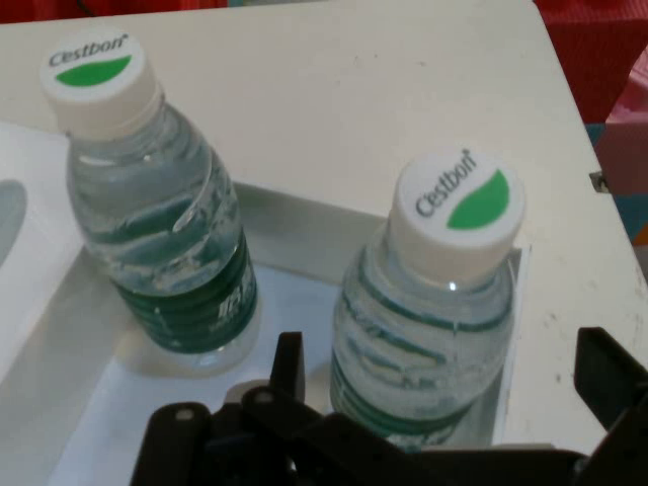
How far is it from the surface at (335, 448) over to the surface at (180, 133)?
a) 0.135 m
b) 0.647 m
c) 0.296 m
=> a
How far from the surface at (457, 160) is the surface at (354, 336)?
a) 0.182 m
b) 0.044 m
c) 0.071 m
d) 0.114 m
=> c
Given the surface at (79, 472) and the surface at (500, 393), return the one farther from the camera.
a) the surface at (79, 472)
b) the surface at (500, 393)
=> a
